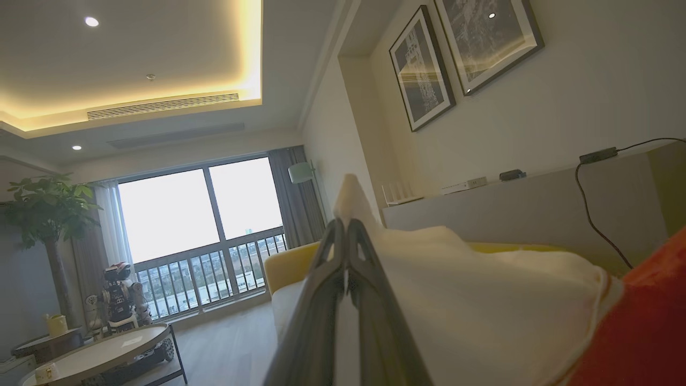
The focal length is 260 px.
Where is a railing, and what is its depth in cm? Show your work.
Location: (191, 275)
Edges: (208, 245), (222, 301)
Size in pixels = √((222 − 208)² + (301 − 245)²) = 58 px
True size ≈ 78.6 cm
Distance from the camera = focal length × true size / size in pixels = 260 × 78.6 / 58 = 352.3 cm
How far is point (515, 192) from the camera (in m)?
0.959
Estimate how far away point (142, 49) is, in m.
2.012
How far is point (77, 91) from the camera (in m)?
2.236
